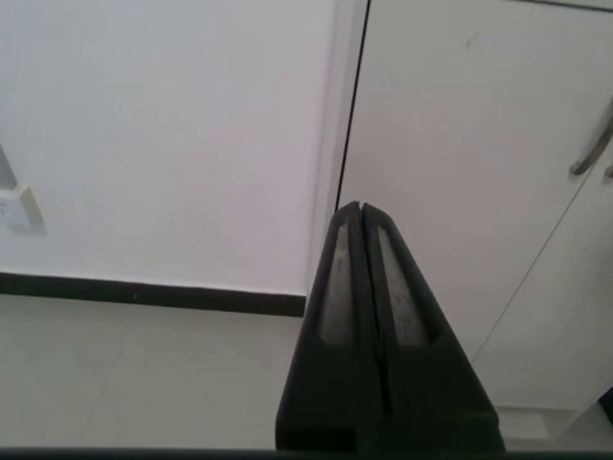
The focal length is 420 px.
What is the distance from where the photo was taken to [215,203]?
0.685 meters

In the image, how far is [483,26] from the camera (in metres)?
0.280

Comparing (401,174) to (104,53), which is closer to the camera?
(401,174)

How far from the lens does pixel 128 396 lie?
0.710 meters

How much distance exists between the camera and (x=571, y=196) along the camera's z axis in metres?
0.371

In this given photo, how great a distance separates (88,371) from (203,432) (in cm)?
23.5

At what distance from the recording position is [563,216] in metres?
0.386

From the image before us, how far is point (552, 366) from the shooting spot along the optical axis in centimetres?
55.4

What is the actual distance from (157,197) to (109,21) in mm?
260

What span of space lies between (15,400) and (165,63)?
0.600 meters

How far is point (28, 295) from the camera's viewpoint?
814 mm

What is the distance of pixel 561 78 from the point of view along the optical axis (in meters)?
0.303

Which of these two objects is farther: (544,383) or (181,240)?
(181,240)

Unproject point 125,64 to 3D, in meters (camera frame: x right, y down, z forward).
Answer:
(-0.239, -0.218, 0.553)

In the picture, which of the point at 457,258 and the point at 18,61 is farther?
the point at 18,61

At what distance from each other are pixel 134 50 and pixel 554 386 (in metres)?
0.756

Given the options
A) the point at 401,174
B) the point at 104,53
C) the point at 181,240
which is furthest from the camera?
the point at 181,240

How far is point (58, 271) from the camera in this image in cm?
78.8

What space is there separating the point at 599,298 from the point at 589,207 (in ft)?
0.485

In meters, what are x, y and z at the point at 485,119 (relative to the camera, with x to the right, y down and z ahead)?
(0.143, -0.089, 0.323)

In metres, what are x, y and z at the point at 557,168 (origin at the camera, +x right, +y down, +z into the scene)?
(0.221, -0.055, 0.353)

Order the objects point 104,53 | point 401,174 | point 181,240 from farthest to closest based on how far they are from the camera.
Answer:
point 181,240
point 104,53
point 401,174

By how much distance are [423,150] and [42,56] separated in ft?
1.686
